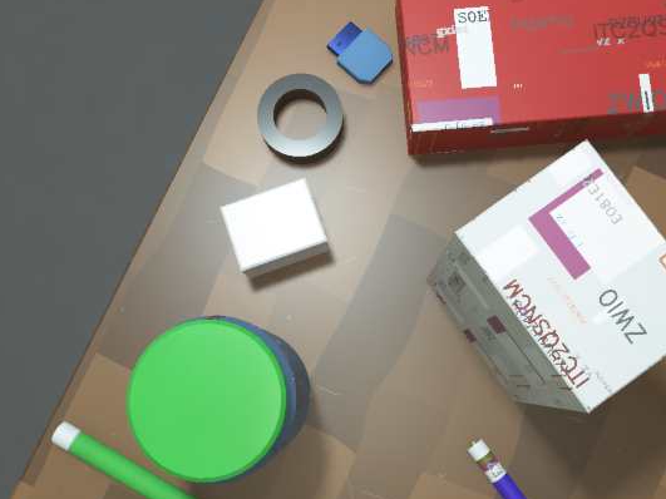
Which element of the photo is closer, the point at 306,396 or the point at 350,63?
the point at 306,396

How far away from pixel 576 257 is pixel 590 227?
1.3cm

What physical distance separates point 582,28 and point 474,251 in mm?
204

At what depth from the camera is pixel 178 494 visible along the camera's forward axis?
48.9cm

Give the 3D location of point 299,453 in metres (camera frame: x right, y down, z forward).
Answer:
(-0.020, 0.118, 0.500)

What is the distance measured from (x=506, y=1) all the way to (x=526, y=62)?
0.037 m

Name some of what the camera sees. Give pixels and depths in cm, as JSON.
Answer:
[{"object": "marker", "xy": [142, 480], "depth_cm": 48.9}, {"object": "plug", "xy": [360, 53], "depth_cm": 52.4}, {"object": "block", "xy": [275, 228], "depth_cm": 48.2}, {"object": "box", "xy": [566, 52], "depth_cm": 47.5}]

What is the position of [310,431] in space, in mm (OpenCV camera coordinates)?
(-13, 106, 502)

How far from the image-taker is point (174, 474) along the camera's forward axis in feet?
1.229

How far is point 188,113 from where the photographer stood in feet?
4.981

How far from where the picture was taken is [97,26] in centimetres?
154.9

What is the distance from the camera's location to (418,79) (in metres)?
0.476

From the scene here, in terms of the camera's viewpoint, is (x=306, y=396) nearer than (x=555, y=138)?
Yes

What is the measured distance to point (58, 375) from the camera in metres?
1.459

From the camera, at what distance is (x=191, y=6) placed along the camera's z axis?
154.8 cm

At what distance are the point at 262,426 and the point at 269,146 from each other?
0.198 meters

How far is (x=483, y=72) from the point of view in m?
0.475
